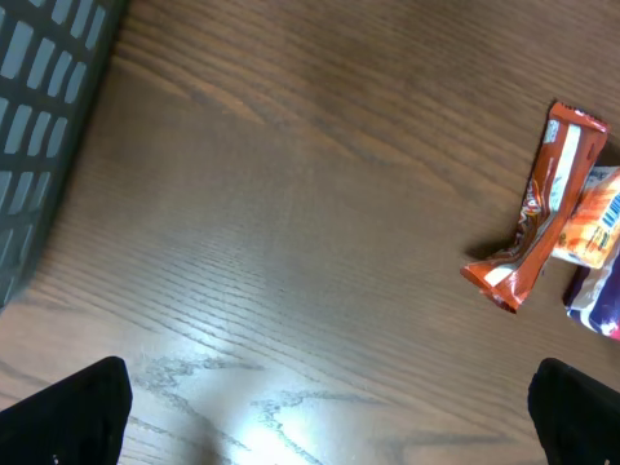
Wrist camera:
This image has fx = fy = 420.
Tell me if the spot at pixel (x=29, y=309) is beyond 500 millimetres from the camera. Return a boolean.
False
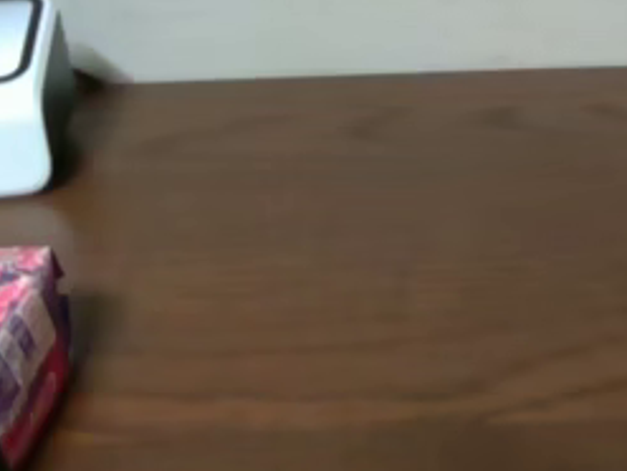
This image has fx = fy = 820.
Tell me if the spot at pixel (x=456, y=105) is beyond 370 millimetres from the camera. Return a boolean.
True
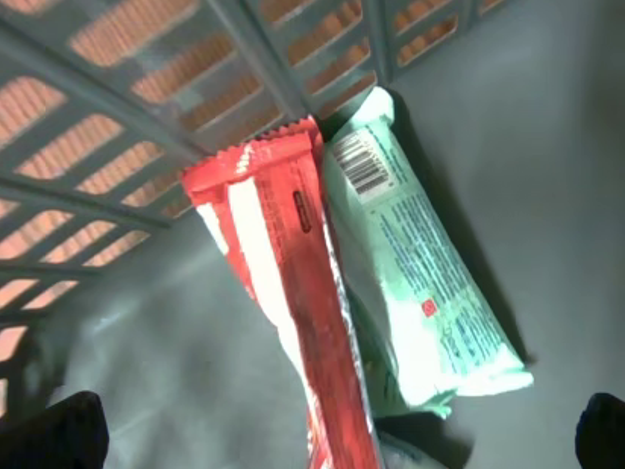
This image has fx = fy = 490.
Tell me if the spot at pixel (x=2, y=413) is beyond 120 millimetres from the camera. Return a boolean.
True
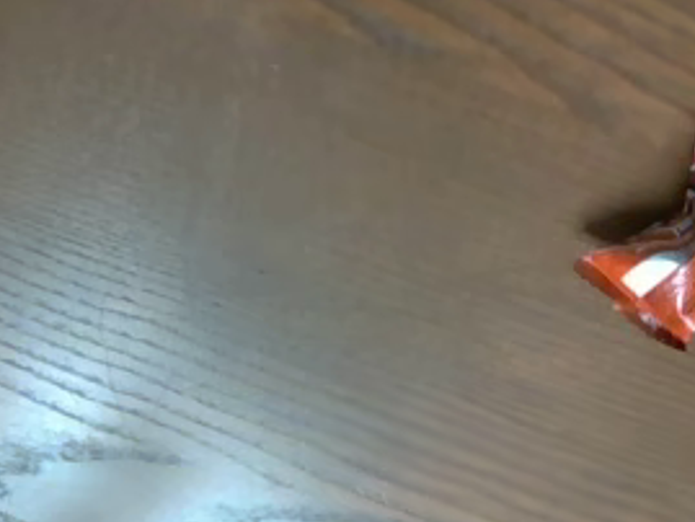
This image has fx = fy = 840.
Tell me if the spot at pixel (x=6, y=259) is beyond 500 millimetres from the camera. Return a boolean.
False
